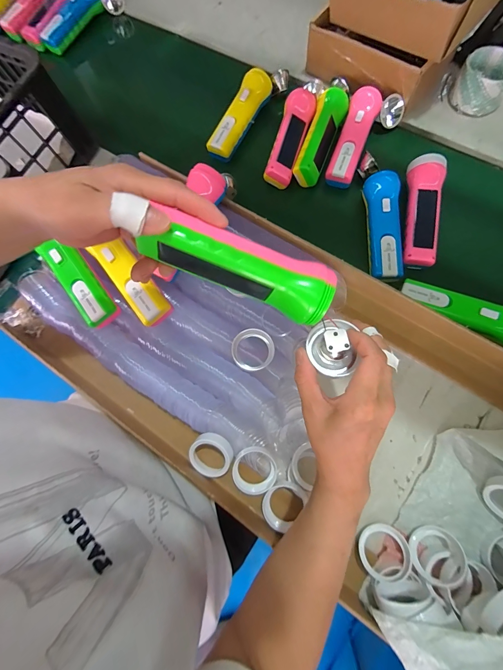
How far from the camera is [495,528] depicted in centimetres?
33.1

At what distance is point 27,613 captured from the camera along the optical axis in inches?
6.49

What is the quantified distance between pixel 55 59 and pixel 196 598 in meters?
1.004

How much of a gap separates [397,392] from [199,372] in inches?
10.47

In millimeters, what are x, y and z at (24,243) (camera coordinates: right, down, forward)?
(-186, -75, 242)

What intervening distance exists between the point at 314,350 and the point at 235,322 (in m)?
0.164

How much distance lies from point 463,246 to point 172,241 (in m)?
0.464

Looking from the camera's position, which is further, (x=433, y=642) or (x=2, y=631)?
(x=433, y=642)

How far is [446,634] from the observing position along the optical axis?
0.254 meters

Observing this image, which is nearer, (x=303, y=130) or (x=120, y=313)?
(x=120, y=313)

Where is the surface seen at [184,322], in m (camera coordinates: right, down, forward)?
(-0.092, -0.018, 0.405)

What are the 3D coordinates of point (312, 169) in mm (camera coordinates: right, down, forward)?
(94, -257, 450)

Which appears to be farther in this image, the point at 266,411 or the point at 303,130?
the point at 303,130

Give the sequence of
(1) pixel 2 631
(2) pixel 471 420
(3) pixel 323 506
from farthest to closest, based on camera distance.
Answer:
1. (2) pixel 471 420
2. (3) pixel 323 506
3. (1) pixel 2 631

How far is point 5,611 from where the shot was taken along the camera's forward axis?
160 millimetres

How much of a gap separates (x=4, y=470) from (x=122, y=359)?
0.633 feet

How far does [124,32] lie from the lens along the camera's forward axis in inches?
26.82

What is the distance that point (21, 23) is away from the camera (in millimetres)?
627

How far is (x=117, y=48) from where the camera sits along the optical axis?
68.9 centimetres

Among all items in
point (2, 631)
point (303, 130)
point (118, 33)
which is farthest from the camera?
point (118, 33)

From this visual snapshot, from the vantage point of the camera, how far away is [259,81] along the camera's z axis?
0.497 metres

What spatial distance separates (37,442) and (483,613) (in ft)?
1.429

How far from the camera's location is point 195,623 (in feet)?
0.886
